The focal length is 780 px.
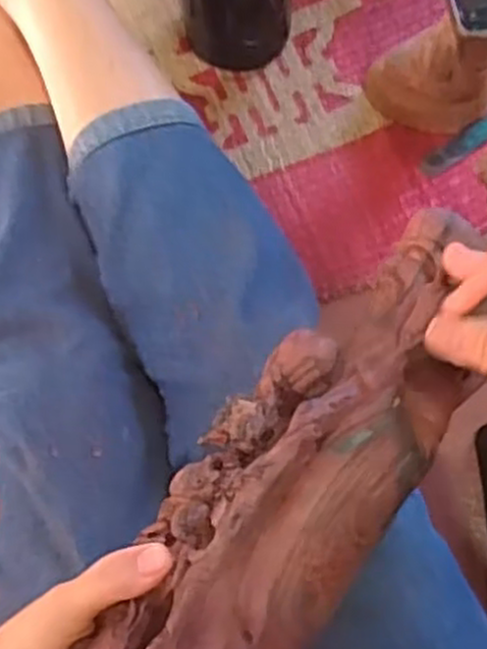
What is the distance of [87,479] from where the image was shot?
0.439 meters

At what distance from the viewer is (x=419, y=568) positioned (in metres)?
0.402

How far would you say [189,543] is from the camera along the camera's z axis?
0.344 meters

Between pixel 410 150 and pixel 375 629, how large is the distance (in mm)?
464

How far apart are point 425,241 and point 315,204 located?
0.320 metres

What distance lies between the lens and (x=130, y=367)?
0.494m

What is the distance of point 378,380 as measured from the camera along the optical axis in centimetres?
36.0

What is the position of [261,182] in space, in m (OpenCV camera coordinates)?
(0.019, -0.121, 0.724)

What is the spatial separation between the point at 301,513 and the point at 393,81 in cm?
48.1

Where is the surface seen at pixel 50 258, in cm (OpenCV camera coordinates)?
(-12.1, -3.8, 52.3)

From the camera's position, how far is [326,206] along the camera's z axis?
709 millimetres

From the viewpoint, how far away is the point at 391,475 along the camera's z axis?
359 mm

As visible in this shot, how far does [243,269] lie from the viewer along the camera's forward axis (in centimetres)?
47.3

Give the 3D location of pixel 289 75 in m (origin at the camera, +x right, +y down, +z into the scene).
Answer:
(0.045, -0.221, 0.760)

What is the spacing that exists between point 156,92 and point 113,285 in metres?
0.135

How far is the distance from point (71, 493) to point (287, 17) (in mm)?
510

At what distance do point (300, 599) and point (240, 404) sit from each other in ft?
0.321

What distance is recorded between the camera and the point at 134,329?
0.497 metres
